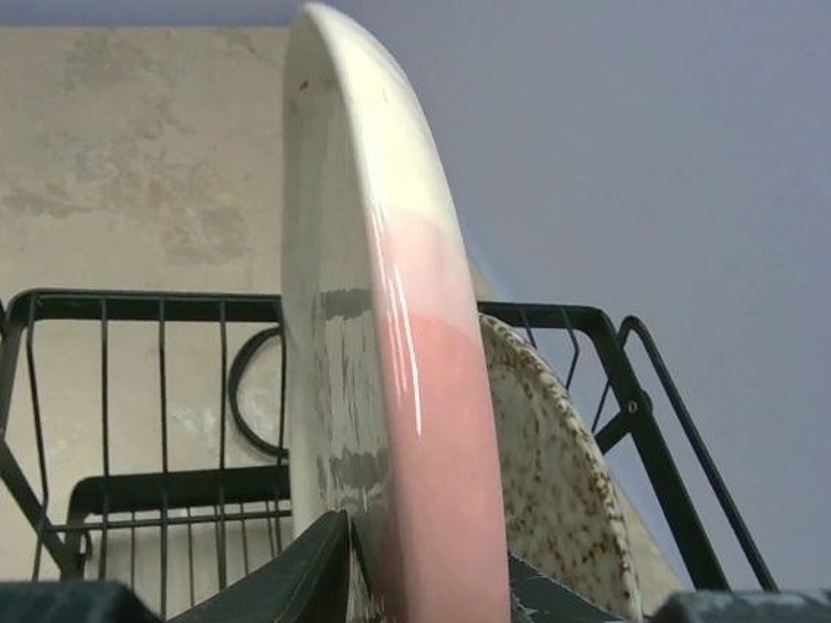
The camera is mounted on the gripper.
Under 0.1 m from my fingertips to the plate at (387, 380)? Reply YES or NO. YES
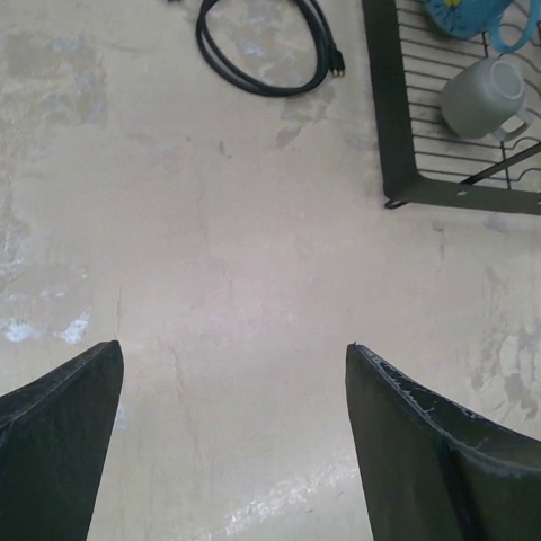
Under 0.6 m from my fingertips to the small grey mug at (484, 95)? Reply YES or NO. YES
